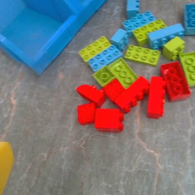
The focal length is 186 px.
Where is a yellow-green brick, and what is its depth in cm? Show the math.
Location: (141, 55)
Edge pixels: (126, 51), (159, 59)
Size in pixels = sqrt((159 - 126)^2 + (59 - 51)^2) = 34 px
Actual size: about 6.5 cm
Distance from the camera = focal length * actual size / size in pixels = 186 * 6.5 / 34 = 35.6 cm
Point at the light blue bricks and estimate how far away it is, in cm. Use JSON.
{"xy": [156, 33], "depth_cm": 34.8}
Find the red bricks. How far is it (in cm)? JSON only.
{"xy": [132, 96], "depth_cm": 30.2}
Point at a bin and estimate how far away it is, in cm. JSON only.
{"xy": [47, 58], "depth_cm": 36.9}
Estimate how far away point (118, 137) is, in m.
0.309
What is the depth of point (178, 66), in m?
0.320
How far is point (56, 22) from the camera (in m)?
0.462
